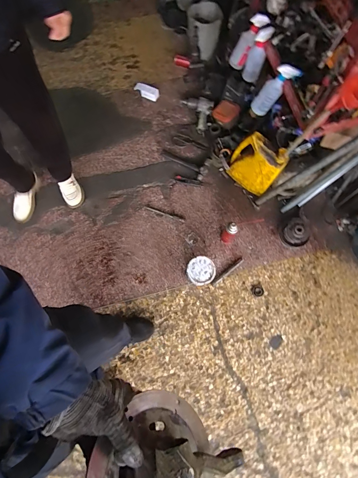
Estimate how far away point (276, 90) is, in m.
1.099
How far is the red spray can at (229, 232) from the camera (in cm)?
125.0
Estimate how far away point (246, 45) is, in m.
1.192
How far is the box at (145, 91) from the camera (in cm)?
156.9
